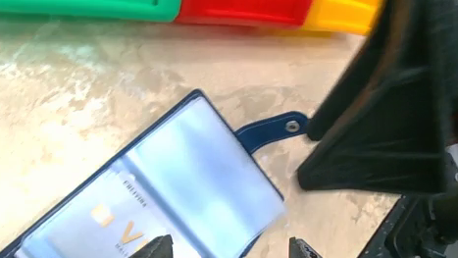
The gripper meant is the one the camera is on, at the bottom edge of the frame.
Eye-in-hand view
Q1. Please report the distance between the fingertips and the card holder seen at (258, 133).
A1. I estimate 0.141m.

